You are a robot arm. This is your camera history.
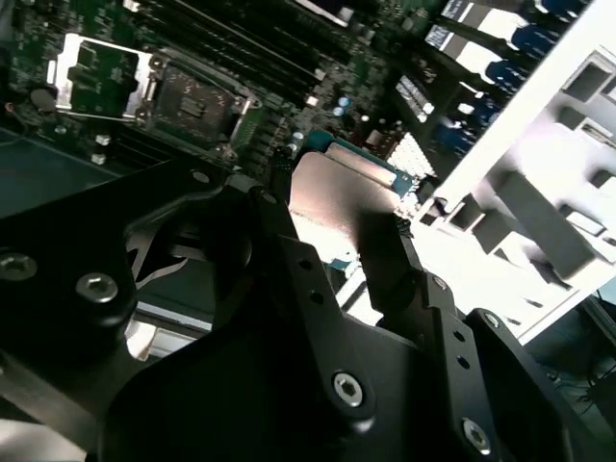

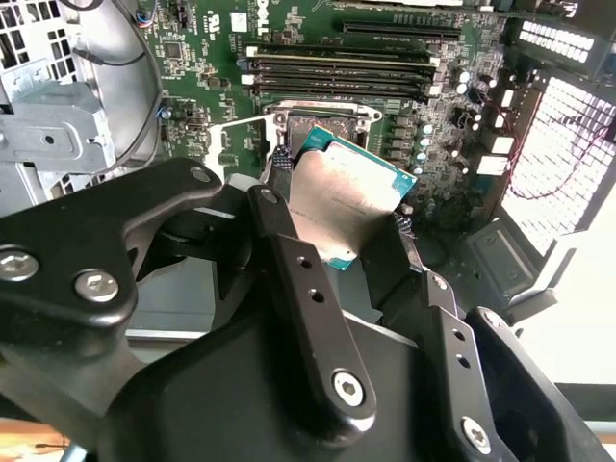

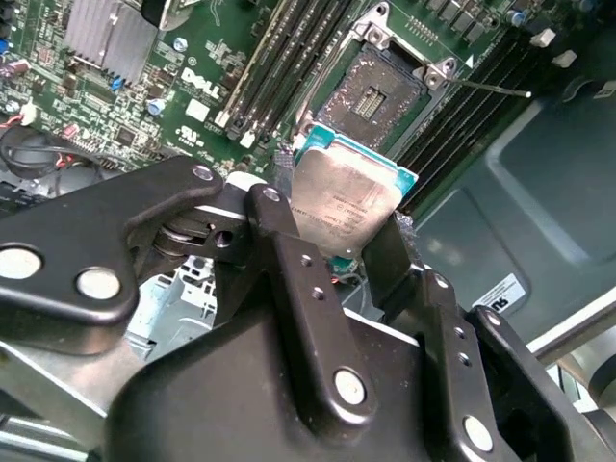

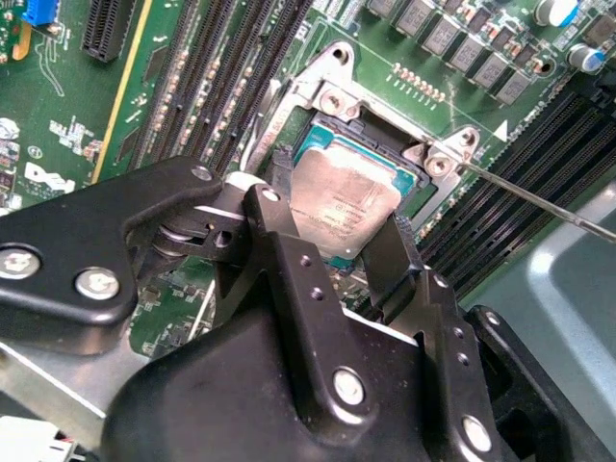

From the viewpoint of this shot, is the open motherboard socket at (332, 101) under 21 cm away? yep
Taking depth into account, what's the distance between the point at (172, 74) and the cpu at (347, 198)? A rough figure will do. Estimated: 7 cm.
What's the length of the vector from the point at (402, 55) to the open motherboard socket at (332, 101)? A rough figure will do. It's about 3 cm.
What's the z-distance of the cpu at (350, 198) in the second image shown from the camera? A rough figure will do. The cpu at (350, 198) in the second image shown sits about 14 cm away.
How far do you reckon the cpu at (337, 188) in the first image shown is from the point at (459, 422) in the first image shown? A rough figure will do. ~9 cm
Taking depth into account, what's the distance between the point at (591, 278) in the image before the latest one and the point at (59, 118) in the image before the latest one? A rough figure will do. That's roughly 33 cm.
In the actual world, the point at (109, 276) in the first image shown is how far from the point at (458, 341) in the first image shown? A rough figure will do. About 8 cm apart.
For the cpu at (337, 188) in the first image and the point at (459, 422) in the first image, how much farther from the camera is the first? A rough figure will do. Depth difference is 7 cm.
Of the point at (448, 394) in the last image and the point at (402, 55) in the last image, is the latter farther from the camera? yep
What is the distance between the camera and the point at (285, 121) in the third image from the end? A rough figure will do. It's 33 cm away.
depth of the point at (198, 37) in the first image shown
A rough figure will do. Around 30 cm.
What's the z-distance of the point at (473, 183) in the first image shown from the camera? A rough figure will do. About 21 cm.
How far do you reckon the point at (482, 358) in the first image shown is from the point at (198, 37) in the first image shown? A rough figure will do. Just about 30 cm.
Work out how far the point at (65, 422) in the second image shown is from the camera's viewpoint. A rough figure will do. The depth is 6 cm.
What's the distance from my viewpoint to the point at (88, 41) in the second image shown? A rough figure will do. Somewhere near 31 cm.
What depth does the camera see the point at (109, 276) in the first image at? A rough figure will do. It's 7 cm away.
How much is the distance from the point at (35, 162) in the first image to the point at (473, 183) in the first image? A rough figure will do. I get 34 cm.
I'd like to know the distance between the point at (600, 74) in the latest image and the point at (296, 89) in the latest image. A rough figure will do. They're about 10 cm apart.
